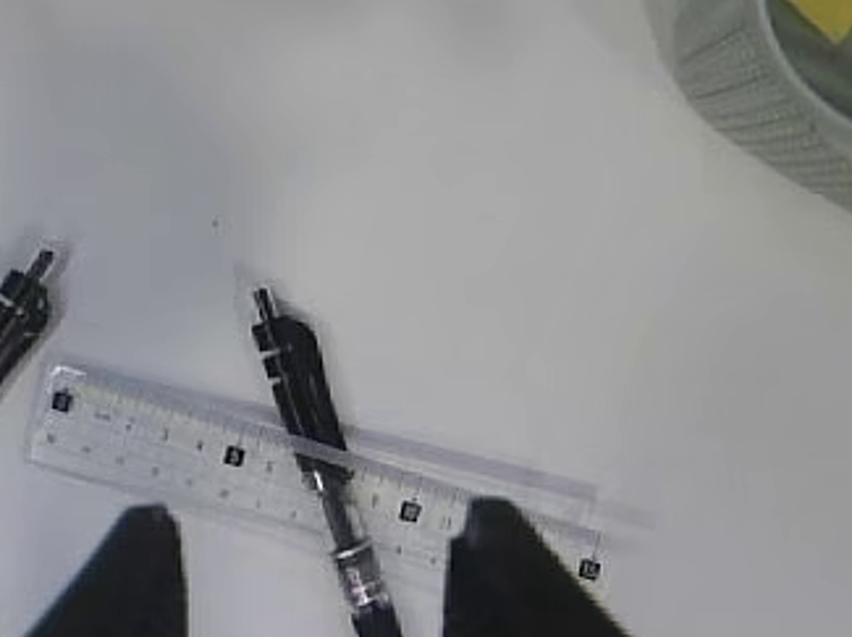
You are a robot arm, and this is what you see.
The ruler located at (318, 486) is located 23.1 cm from the end effector's fingertips.
